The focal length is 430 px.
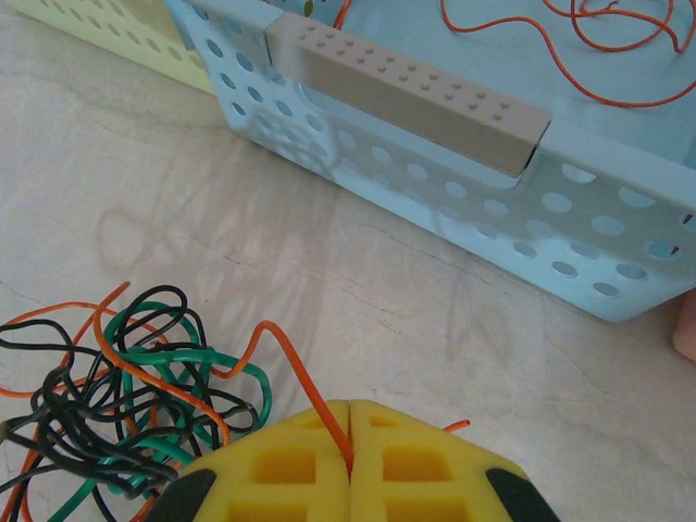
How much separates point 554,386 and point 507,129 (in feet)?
0.32

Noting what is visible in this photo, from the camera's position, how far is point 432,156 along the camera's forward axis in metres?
0.14

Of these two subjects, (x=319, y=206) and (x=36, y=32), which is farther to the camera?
(x=36, y=32)

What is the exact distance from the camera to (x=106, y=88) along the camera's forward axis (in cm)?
23.8

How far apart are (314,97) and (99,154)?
13.2 centimetres

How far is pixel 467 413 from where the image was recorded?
149 mm

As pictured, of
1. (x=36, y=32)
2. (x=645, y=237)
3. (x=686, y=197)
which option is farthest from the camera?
(x=36, y=32)

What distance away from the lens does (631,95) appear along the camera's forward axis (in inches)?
8.19

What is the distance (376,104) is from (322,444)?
0.281ft

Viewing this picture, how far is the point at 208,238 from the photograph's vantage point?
18.8cm

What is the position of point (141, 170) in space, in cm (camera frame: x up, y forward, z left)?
(4.5, 20.9, 9.9)

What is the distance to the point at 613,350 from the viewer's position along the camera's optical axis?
6.12 inches

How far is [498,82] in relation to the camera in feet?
0.71

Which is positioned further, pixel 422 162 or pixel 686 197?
pixel 422 162

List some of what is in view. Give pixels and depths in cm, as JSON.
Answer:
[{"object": "blue basket", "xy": [566, 218], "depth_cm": 12.2}]

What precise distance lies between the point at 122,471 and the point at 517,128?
0.13m

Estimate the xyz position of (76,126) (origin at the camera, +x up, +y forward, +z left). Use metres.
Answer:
(0.072, 0.225, 0.142)

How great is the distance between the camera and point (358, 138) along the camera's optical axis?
0.490ft
